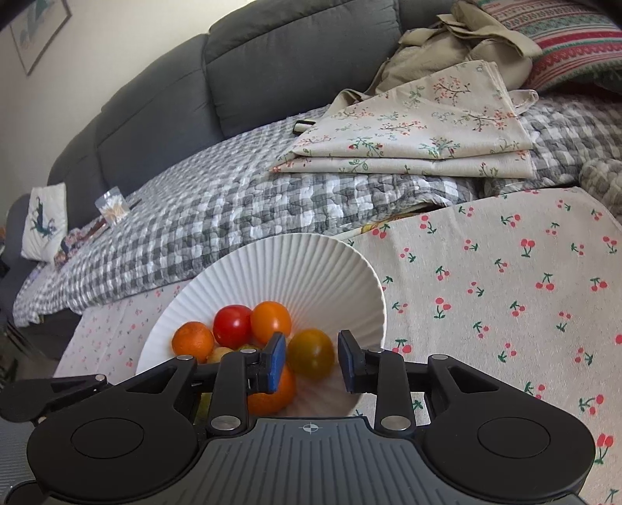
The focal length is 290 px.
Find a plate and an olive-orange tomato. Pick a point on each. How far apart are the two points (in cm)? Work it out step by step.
Plate: at (288, 268), depth ≈ 24.8 cm
Olive-orange tomato: at (311, 352), depth ≈ 16.6 cm
Gap across the image ≈ 5.4 cm
Depth gap = 24.8 - 16.6 = 8.2 cm
Straight-line distance = sqrt(gap across the image^2 + depth gap^2) = sqrt(5.4^2 + 8.2^2) = 9.8 cm
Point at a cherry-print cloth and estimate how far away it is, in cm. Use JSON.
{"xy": [505, 295], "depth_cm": 16.9}
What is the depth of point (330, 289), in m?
0.213
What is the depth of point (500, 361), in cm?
14.3
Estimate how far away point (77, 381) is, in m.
0.129
